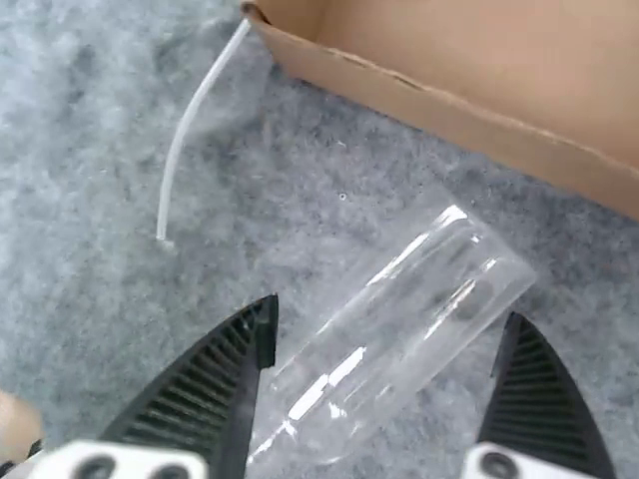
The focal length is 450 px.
(1) Using depth, how far is the spot at pixel column 555, row 114 from the spot at pixel column 317, row 440? Give it in mm. A rough figure will do.
Solution: 149 millimetres
(2) I'd like the distance from the camera to the spot at pixel column 192, row 77. Give it in mm. A rough figure will do.
Solution: 180 millimetres
(3) How far into the scene is the spot at pixel column 64, row 27, counting from the camera? Give it in mm. A rough figure will do.
Solution: 190 millimetres
(4) Report the depth value at the spot at pixel column 12, row 97. Give it in mm. A rough figure will do.
Solution: 195 millimetres
(5) What's the straight distance from the spot at pixel column 12, row 97 over to the spot at pixel column 125, row 72? Give it in mm. A rough figure will do.
Solution: 55 millimetres
(6) The spot at pixel column 125, row 72 and the spot at pixel column 555, row 114: which is further from the camera?
Solution: the spot at pixel column 125, row 72
(7) Find out if the spot at pixel column 509, row 239 is farther than 300 millimetres from the camera
Write 1 for yes and 0 for no.
Solution: 0
(8) Find the distance between the spot at pixel column 317, row 440 and the camera. Give it in mm. A rough figure will do.
Solution: 174 millimetres
